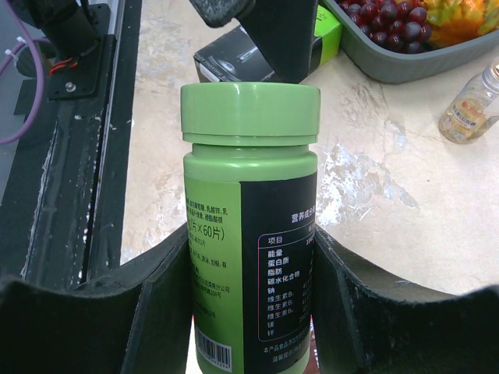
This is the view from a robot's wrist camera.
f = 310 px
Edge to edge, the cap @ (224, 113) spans 17 mm.
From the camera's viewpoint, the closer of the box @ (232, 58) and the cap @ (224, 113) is the cap.
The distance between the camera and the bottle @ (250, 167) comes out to 90 mm.
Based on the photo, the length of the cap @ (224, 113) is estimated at 45 mm.
